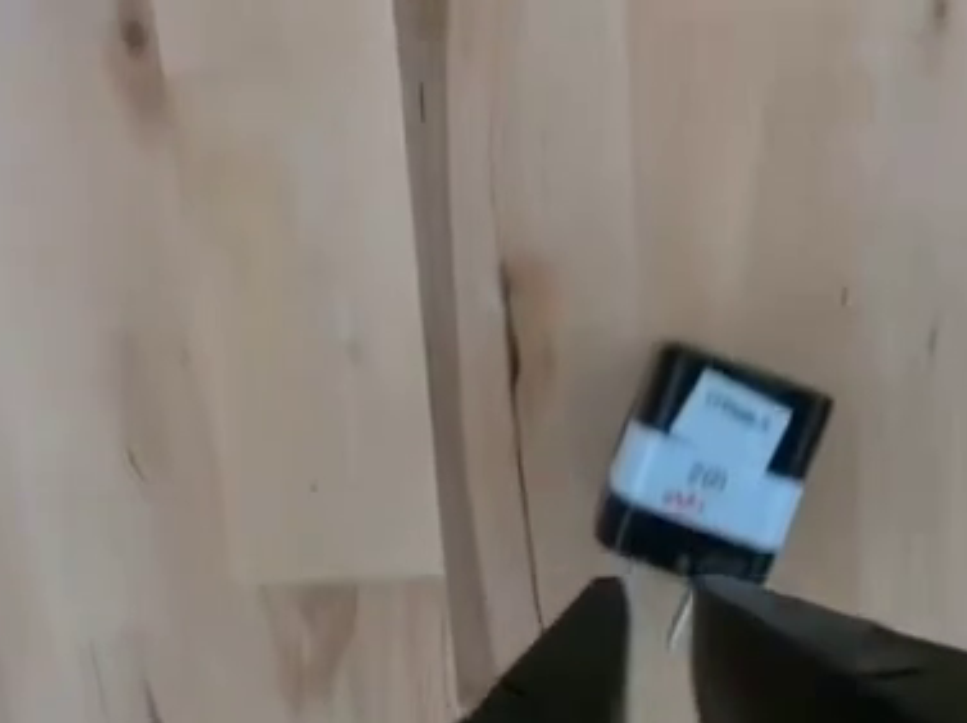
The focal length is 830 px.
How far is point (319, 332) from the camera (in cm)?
16.7
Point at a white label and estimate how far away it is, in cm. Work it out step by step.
Position in the image: (704, 490)
Endpoints: (617, 459), (791, 521)
Span in pixels = sqrt((791 - 617)^2 + (521 - 459)^2) = 185 px
Real span ≈ 3.3 cm
Distance = focal length * real span / span in pixels = 830 * 3.3 / 185 = 14.8 cm
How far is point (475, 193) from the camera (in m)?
0.162
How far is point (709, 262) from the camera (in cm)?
16.4
